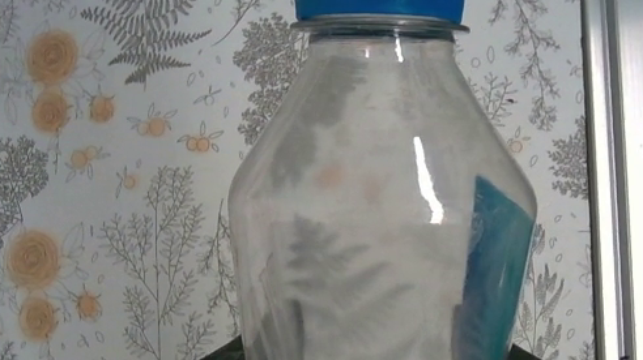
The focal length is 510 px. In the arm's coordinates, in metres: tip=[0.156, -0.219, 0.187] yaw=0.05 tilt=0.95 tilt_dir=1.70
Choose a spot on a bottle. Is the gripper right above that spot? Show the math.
Bottle: pixel (382, 201)
Spot straight below the gripper: (377, 313)
Gap right in the image ≈ 0.011 m
Gap up in the image ≈ 0.019 m
Image right, in the arm's axes = (cos(yaw), sin(yaw)) = (cos(0.05), sin(0.05)) = (0.999, 0.050)
Image up, in the arm's axes = (-sin(yaw), cos(yaw)) = (-0.050, 0.999)
Move = gap right × image right + gap up × image up = 0.011 × (0.999, 0.050) + 0.019 × (-0.050, 0.999) = (0.010, 0.020) m
Target = tip + move = (0.156, -0.219) + (0.010, 0.020) = (0.166, -0.199) m
Distance to move = √(0.010² + 0.020²) = 0.022 m
Lined up (within 0.02 m)? 0.022 ≥ 0.02, so no
